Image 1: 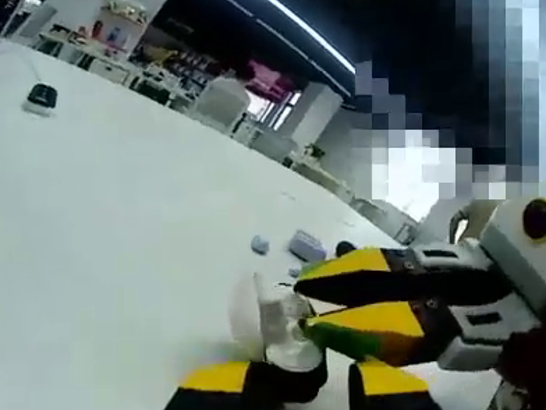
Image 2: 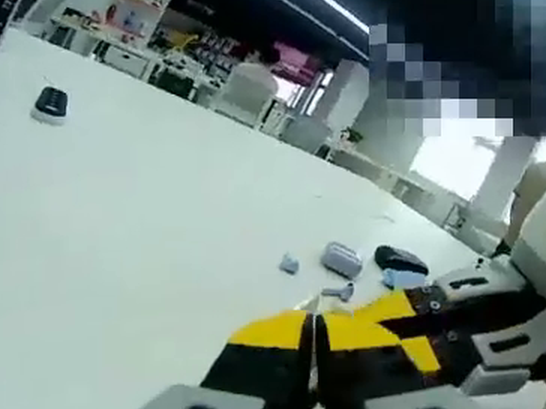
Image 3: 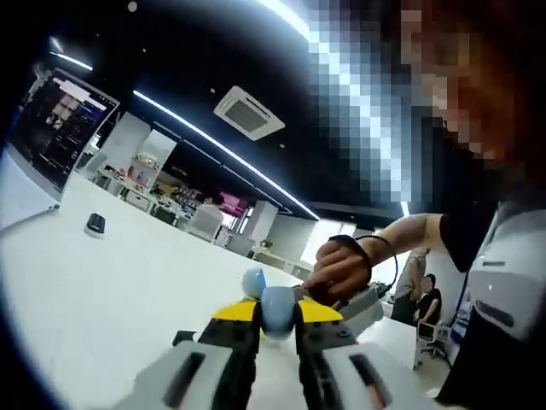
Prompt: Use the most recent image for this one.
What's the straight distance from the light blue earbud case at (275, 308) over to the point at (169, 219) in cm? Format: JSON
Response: {"result_cm": 382.1}

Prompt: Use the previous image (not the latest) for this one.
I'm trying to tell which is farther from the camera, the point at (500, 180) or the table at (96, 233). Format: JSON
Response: {"result": "point at (500, 180)"}

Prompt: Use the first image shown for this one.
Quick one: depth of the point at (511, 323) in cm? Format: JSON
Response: {"result_cm": 10.1}

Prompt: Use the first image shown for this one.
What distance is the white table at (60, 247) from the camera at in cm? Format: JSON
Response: {"result_cm": 13.6}

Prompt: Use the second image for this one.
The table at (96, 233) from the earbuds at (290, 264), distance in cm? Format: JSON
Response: {"result_cm": 17.8}

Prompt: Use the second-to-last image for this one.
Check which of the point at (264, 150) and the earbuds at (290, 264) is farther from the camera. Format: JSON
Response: {"result": "point at (264, 150)"}

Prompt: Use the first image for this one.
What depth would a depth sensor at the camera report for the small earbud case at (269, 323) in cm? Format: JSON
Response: {"result_cm": 11.2}

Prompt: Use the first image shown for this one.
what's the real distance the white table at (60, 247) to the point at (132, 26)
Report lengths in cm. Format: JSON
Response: {"result_cm": 396.5}

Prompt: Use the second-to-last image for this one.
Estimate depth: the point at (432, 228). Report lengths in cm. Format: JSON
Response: {"result_cm": 97.9}

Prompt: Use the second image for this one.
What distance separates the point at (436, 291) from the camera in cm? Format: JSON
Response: {"result_cm": 15.1}

